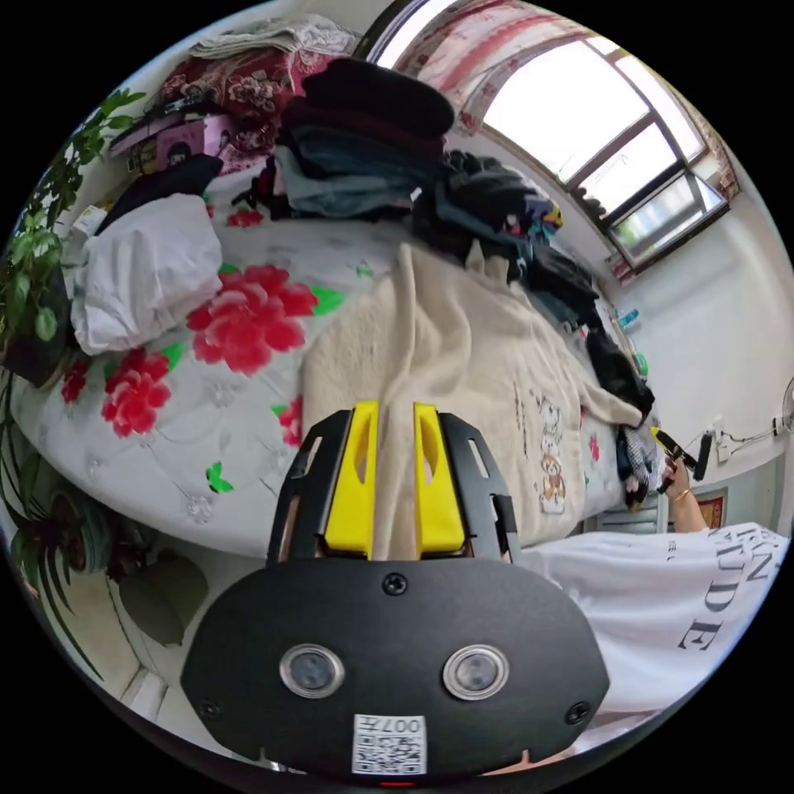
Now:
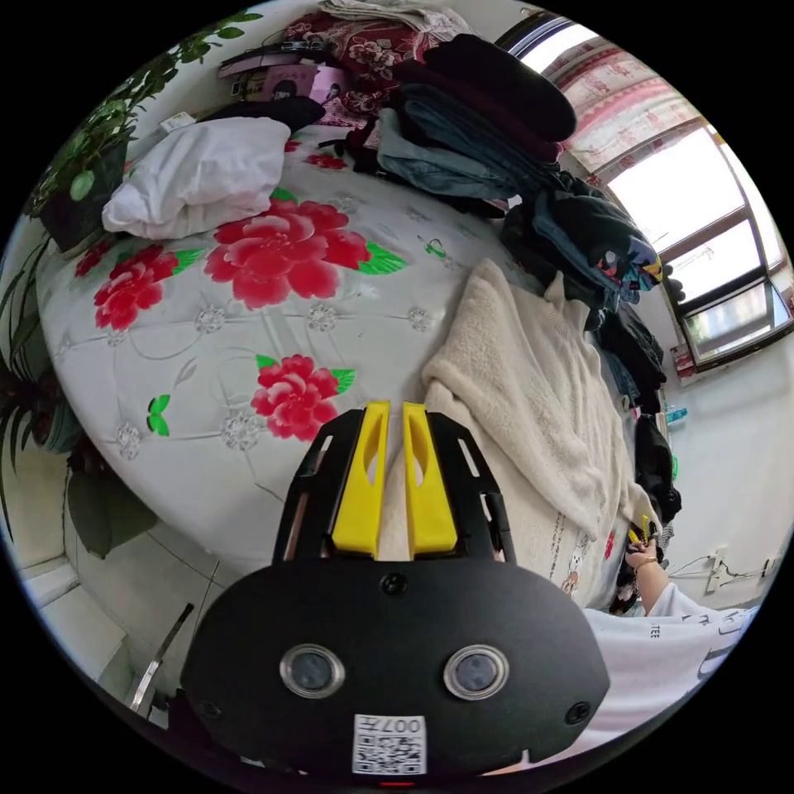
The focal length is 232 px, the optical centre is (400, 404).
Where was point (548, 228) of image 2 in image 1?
[452, 213]
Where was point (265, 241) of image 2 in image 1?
[233, 316]
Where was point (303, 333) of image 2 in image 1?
[296, 381]
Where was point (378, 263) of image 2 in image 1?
[325, 303]
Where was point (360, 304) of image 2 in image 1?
[326, 343]
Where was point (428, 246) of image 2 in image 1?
[357, 270]
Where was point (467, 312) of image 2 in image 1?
[405, 318]
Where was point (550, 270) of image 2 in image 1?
[463, 244]
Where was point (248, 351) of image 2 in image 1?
[264, 408]
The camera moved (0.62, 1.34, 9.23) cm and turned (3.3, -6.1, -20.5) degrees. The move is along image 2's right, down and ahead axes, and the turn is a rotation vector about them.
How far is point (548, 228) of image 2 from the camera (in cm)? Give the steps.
Same point in image 1: (452, 213)
Lens distortion: too large to triangulate
Depth ≈ 32.7 cm
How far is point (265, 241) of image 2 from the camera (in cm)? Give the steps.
Same point in image 1: (233, 316)
Lens distortion: too large to triangulate
Depth ≈ 21.0 cm
